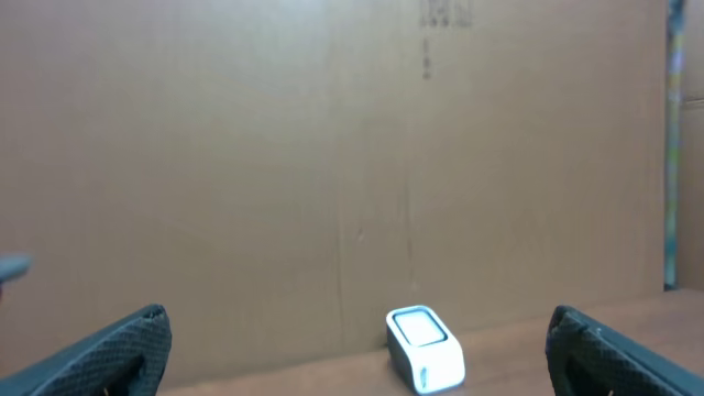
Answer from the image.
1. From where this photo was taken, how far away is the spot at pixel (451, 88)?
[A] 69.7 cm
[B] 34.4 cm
[A] 69.7 cm
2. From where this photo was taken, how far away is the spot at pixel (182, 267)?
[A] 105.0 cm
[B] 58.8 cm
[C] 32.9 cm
[B] 58.8 cm
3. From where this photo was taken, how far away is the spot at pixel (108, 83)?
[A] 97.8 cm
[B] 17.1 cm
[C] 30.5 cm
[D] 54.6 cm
[D] 54.6 cm
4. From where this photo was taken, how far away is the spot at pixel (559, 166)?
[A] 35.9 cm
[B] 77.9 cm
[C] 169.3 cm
[B] 77.9 cm
